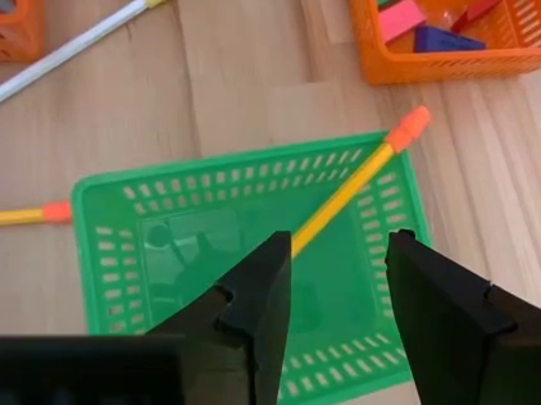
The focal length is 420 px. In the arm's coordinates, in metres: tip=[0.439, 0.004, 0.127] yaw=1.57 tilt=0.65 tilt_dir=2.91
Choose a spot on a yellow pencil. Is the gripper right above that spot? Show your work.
Yellow pencil: pixel (345, 194)
Spot straight below the gripper: (286, 270)
Gap right in the image ≈ 0.023 m
Gap up in the image ≈ 0.035 m
Image right, in the arm's axes = (cos(yaw), sin(yaw)) = (cos(1.57), sin(1.57)) = (0.001, 1.000)
Image up, in the arm's axes = (-sin(yaw), cos(yaw)) = (-1.000, 0.001)
Move = gap right × image right + gap up × image up = 0.023 × (0.001, 1.000) + 0.035 × (-1.000, 0.001) = (-0.035, 0.023) m
New position = tip + move = (0.439, 0.004) + (-0.035, 0.023) = (0.404, 0.027) m
Distance to move = √((-0.035)² + 0.023²) = 0.042 m
Lined up (within 0.02 m)? 0.042 ≥ 0.02, so no
